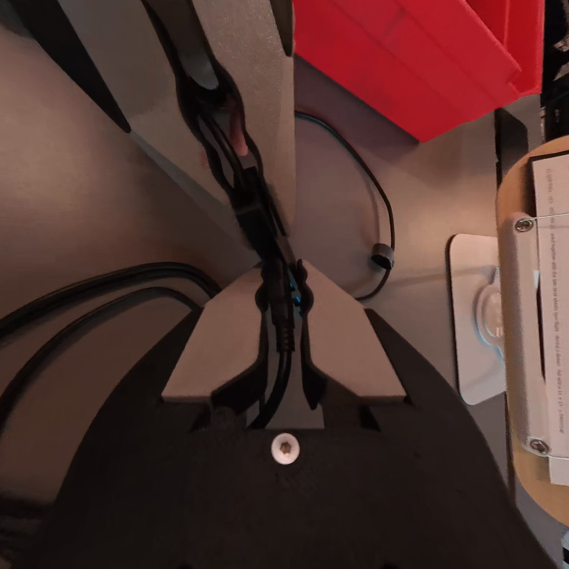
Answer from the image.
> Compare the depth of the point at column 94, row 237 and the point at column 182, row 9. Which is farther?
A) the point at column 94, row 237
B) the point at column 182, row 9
A)
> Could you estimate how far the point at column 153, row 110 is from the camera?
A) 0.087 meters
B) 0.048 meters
A)
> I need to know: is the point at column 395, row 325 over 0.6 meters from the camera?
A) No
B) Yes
A)
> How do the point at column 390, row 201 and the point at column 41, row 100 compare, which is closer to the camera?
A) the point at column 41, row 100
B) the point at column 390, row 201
A)
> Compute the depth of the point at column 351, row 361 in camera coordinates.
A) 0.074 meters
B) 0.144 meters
A)
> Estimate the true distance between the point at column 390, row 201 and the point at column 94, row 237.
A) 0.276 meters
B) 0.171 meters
A)
